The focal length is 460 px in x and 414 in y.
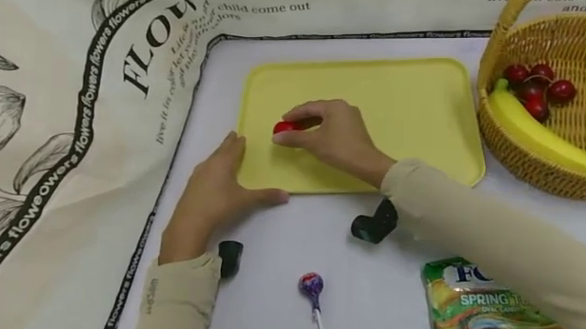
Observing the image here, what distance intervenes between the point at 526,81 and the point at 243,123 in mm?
367

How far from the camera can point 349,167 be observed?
463 millimetres

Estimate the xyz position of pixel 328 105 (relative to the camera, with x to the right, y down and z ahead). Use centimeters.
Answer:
(3.8, -7.1, 49.1)

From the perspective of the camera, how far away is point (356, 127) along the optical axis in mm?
479

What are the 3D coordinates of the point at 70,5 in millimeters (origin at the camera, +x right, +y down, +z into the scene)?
(-197, -158, 416)

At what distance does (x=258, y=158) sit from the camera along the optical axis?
1.945ft

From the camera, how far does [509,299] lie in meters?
0.43

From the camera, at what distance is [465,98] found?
0.57m

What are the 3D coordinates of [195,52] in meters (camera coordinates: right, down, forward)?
(-0.135, -0.173, 0.639)

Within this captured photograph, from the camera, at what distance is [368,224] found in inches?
18.51

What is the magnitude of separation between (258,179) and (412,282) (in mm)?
222

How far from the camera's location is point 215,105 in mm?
642

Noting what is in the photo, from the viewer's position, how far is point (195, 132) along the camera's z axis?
2.059ft

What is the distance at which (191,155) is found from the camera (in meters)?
0.61
